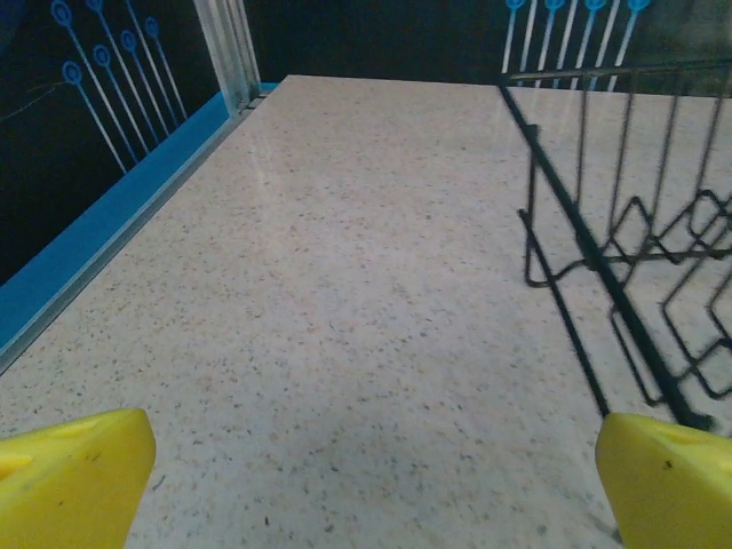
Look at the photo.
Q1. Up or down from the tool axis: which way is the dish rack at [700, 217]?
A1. Down.

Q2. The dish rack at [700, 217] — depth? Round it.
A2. 0.32 m.

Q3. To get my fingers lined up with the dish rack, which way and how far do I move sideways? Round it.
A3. Right by 0.24 m.

